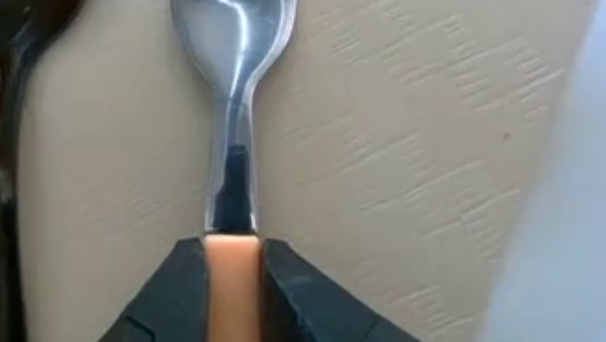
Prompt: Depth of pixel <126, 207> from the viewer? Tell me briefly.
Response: Pixel <126, 207> is at a depth of 0.099 meters.

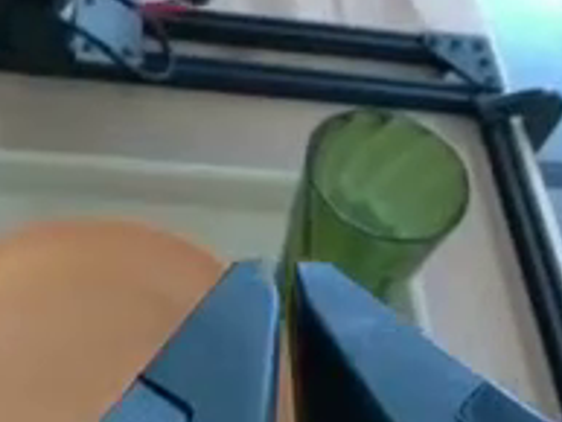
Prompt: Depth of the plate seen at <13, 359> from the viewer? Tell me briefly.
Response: The plate seen at <13, 359> is at a depth of 0.555 meters.

